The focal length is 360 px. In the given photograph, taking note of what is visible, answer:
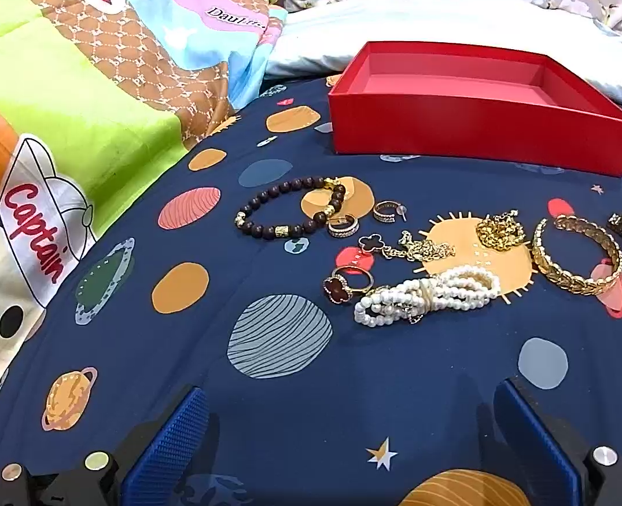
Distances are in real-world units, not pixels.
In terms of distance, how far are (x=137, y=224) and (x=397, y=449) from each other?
9.06 inches

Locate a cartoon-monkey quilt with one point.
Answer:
(30,135)

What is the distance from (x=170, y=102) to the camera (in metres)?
0.340

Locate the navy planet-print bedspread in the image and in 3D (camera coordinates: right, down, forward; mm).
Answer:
[395,367], at (33, 45, 133)

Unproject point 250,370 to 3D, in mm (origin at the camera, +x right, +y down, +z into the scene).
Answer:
(-26, 49, 142)

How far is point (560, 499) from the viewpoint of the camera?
0.168 ft

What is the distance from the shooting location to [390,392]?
0.125m

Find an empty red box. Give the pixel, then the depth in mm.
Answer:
(481, 133), 220 mm

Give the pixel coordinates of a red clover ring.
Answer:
(345,283)

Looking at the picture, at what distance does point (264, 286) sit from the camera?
0.177 meters

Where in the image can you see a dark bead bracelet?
(285,208)

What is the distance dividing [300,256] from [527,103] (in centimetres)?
18.1

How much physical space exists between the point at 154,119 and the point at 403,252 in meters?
0.268

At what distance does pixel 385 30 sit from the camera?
1.688 feet

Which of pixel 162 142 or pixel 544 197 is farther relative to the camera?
pixel 162 142

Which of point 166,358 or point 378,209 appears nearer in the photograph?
point 166,358

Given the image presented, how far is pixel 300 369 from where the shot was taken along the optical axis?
0.139m

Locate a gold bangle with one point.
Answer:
(577,263)

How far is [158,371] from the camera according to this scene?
148mm

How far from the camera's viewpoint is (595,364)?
0.111 meters

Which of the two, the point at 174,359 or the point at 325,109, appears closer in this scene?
the point at 174,359

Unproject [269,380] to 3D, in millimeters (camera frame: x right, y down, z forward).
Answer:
(-17, 51, 137)

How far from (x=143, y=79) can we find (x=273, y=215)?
0.852ft
